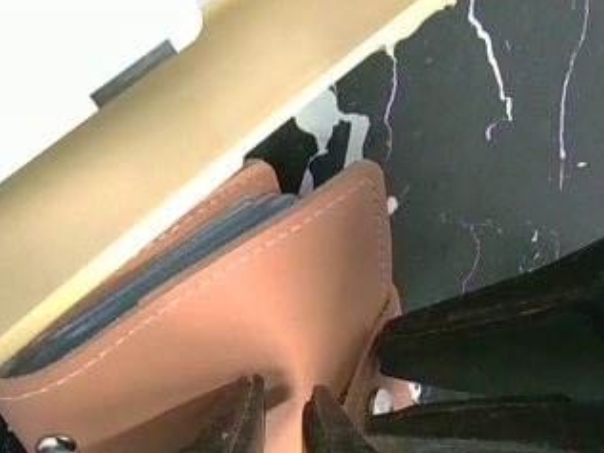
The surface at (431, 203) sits 19 cm from the camera.
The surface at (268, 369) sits 14 cm from the camera.
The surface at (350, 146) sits 16 cm from the camera.
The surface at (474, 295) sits 15 cm from the camera.
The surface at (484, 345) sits 15 cm from the camera.
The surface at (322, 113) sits 16 cm from the camera.
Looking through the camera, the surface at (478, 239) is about 21 cm away.
